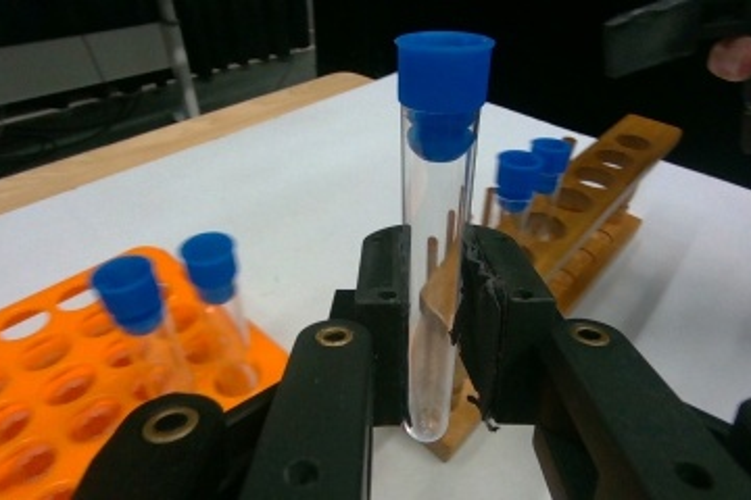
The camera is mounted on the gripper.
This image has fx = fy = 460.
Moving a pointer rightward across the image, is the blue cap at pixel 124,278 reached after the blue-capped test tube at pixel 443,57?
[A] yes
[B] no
[B] no
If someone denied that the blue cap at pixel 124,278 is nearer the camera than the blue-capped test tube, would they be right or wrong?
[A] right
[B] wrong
[A] right
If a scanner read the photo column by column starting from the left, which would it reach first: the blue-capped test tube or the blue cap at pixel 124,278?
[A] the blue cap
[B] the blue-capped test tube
[A] the blue cap
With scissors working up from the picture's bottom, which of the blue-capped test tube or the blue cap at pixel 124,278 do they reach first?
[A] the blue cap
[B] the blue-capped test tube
[A] the blue cap
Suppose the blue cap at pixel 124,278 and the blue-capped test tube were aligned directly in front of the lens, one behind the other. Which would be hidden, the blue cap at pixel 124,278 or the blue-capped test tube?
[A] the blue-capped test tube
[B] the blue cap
[B] the blue cap
